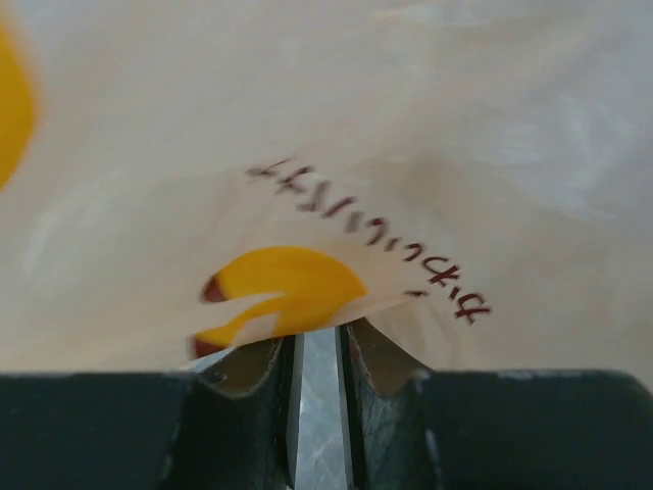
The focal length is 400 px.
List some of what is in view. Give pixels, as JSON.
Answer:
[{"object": "plastic bag", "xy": [337, 153]}]

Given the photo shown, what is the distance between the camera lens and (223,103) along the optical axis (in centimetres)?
14.1

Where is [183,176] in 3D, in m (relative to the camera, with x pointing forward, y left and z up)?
(0.132, 0.047, 0.023)

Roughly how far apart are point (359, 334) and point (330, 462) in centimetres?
23.4

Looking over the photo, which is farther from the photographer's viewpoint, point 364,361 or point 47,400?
point 364,361

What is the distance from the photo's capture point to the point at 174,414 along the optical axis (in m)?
0.032

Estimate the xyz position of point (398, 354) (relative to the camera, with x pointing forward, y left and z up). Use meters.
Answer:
(0.088, -0.016, -0.024)

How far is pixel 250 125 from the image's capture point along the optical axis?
14.0 centimetres

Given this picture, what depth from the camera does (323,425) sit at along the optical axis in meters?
0.287

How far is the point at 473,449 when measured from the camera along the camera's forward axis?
0.031 m

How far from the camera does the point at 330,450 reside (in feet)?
0.948

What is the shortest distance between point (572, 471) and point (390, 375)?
0.046 metres

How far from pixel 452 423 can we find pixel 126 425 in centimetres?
2.6

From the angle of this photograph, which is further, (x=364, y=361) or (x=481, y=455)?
(x=364, y=361)

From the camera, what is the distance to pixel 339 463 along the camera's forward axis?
287 mm

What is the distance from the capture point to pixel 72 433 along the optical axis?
0.031 meters

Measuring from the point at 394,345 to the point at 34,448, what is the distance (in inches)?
2.92
